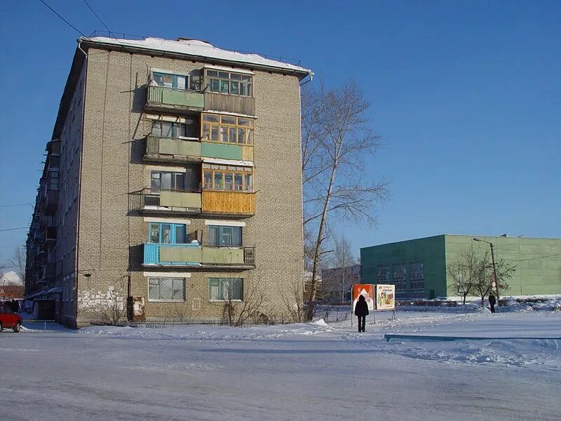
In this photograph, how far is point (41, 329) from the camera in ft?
109

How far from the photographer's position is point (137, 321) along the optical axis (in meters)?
30.6

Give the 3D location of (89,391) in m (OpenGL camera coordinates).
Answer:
(-3.26, -3.09, -10.16)

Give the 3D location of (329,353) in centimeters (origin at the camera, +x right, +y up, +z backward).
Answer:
(135, -398, -1655)

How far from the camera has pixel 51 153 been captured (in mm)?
45438

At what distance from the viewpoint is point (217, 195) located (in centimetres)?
3309

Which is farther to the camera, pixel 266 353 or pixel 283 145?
pixel 283 145

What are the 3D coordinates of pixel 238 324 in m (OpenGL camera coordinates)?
(-2.02, -5.53, -28.91)

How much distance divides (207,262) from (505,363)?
2096cm

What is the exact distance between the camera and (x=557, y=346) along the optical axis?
15055 millimetres

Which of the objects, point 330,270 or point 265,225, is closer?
point 265,225

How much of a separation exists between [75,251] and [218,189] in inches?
329

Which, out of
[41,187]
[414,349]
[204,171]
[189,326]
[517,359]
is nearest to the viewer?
[517,359]

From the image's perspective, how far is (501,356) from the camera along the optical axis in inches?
567

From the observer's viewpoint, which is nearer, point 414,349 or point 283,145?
point 414,349

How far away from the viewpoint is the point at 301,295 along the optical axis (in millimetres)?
34625

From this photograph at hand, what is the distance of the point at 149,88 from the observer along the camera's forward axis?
106 ft

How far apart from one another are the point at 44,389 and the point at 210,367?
4.19m

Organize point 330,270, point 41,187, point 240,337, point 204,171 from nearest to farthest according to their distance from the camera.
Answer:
point 240,337 → point 204,171 → point 41,187 → point 330,270

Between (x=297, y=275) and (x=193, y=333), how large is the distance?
1183 cm

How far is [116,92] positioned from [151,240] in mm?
8306

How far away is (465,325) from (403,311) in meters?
29.1

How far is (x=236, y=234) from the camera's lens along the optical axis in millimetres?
34312
